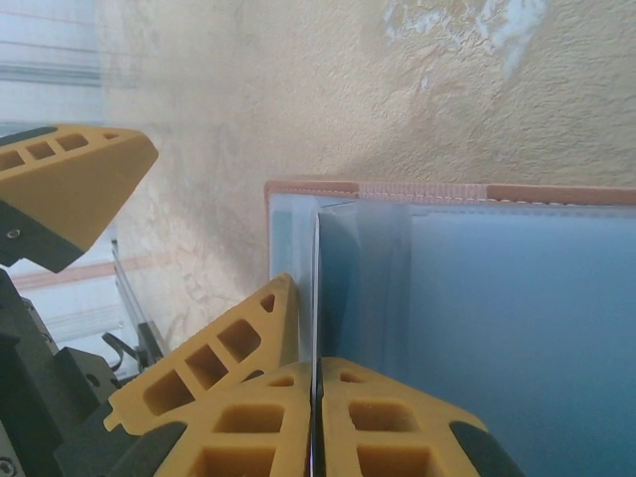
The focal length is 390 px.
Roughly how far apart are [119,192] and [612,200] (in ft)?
0.599

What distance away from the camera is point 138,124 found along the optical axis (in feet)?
1.154

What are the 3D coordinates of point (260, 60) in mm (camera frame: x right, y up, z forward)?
(-22, 71, 156)

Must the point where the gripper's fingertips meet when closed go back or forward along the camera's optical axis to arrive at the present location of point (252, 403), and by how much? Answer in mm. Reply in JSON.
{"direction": "back", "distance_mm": 22}

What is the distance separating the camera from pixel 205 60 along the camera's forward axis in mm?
204

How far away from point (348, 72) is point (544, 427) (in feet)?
0.336

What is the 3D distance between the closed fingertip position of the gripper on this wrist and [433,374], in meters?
0.030

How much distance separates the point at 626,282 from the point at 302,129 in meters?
0.104

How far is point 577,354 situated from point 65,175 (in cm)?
17.9

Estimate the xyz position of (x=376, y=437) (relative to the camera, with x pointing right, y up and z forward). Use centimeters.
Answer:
(0.9, -3.1, 6.0)

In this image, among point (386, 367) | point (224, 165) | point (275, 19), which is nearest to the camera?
point (386, 367)

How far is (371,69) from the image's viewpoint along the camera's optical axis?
0.108 metres

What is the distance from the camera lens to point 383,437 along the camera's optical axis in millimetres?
60

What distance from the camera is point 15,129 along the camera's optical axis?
513 mm

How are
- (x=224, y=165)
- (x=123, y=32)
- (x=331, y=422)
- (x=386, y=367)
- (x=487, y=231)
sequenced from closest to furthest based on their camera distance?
(x=331, y=422) < (x=487, y=231) < (x=386, y=367) < (x=224, y=165) < (x=123, y=32)

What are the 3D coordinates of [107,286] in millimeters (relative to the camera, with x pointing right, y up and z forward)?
(-353, -86, 660)

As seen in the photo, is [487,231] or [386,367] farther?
[386,367]

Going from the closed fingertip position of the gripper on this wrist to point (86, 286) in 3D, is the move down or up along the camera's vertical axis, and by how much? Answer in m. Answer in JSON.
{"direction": "down", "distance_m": 0.050}

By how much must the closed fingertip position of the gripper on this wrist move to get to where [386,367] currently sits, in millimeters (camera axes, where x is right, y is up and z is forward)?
(20, -4, 20)

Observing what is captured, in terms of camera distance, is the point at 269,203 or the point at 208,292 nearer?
the point at 269,203

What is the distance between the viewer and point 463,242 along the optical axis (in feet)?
0.293

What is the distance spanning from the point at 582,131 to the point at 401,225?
0.153 feet

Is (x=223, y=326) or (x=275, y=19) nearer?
(x=223, y=326)

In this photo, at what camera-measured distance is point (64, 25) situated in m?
0.502

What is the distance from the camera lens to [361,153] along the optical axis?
116mm

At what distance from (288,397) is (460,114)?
7.0 centimetres

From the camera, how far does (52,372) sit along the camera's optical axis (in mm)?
132
